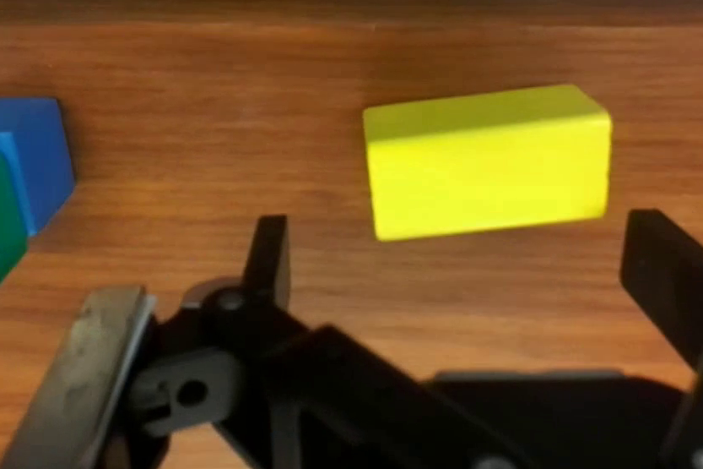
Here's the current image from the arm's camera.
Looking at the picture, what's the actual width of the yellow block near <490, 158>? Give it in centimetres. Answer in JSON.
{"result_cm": 3.7}
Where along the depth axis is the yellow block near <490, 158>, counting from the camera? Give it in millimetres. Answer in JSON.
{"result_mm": 155}
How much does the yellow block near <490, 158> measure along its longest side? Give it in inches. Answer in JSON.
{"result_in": 2.4}
